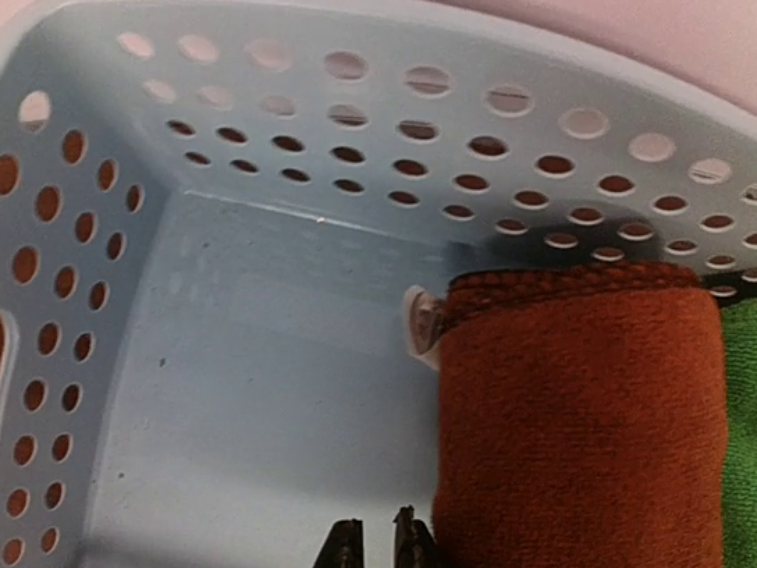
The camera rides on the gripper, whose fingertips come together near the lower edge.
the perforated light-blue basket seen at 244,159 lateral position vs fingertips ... left by 4 cm
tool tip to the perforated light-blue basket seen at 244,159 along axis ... 6 cm
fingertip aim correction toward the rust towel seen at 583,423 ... right by 4 cm / up by 3 cm
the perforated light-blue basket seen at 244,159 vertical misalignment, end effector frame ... up by 7 cm
